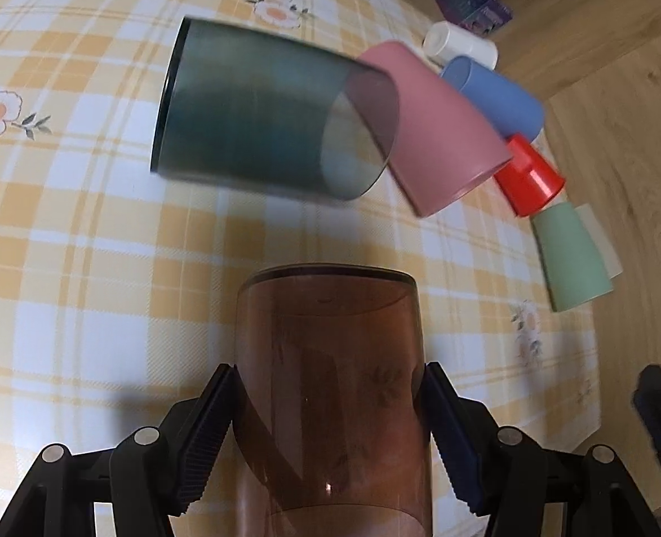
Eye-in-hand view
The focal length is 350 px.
What's the range from the camera to the spot at pixel column 282, row 256 in centimetres? Reply in plain English. Answer: Approximately 16.0 centimeters.
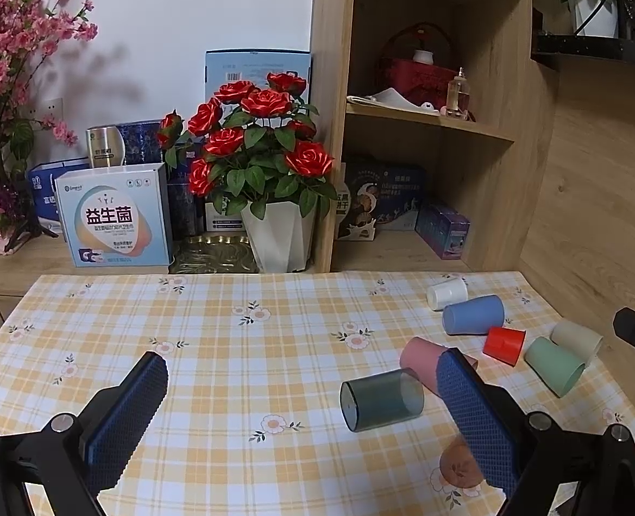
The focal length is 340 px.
What's the range from the camera to the spot at pixel column 144, row 118 in centimetres? Reply in plain English. Answer: Approximately 82.1 centimeters.
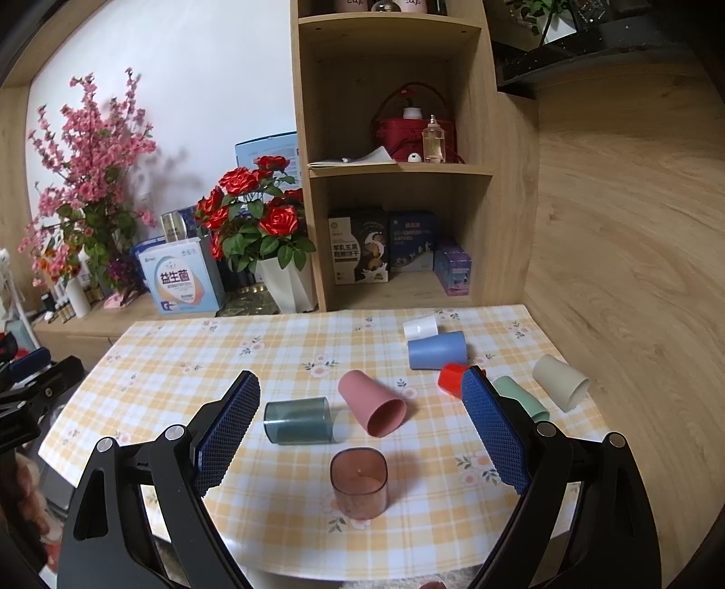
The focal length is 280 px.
What's the range from the camera to the spot at pixel column 148, row 197 in centimetres? Reply in plain English. Answer: Approximately 89.9 centimeters.
